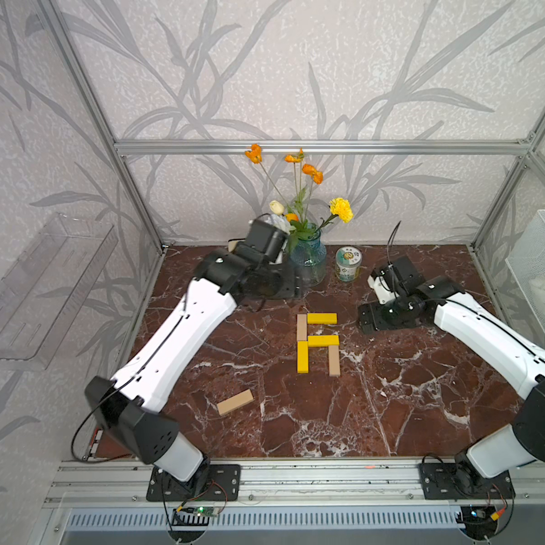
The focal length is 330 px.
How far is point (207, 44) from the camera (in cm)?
78.8
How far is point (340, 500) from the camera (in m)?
0.744
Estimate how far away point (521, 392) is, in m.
0.468
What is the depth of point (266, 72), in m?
0.836
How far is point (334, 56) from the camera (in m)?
0.810
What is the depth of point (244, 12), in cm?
73.9
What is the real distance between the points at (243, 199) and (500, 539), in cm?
109.7
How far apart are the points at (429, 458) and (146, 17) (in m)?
1.183
